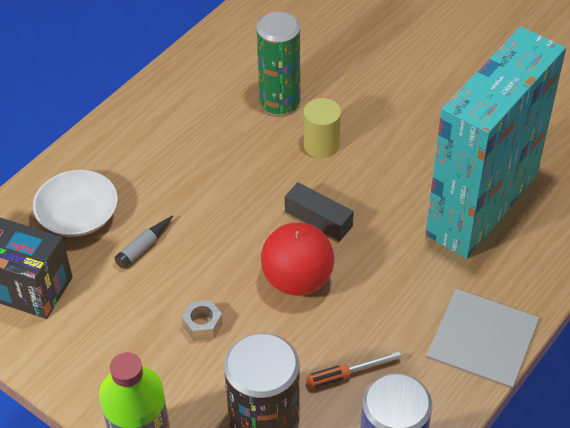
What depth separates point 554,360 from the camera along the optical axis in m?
2.313

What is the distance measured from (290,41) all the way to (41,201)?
0.354 m

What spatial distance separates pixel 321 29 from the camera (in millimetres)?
1640

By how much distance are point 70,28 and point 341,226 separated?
172.3 centimetres

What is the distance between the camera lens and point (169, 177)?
147.2 centimetres

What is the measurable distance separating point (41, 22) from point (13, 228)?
172.3cm

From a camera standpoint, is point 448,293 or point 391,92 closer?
point 448,293

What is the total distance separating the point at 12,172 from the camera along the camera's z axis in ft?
8.657

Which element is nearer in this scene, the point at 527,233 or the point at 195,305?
the point at 195,305

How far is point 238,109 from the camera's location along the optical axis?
5.071 feet

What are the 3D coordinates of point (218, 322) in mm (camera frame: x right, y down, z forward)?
(-73, 119, 1317)

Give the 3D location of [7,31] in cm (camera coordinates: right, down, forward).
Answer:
(-67.9, -44.6, 293.2)

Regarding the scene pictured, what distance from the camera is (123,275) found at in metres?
1.378

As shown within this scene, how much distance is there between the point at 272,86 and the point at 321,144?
9.8 centimetres

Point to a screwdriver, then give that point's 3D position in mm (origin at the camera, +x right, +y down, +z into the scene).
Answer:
(346, 371), at (65, 167, 1275)

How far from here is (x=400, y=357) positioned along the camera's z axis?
1.292 meters

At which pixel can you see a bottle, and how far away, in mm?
[133,395], 1128 mm

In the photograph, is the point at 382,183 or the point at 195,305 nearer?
the point at 195,305

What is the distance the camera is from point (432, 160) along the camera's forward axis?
1.485m
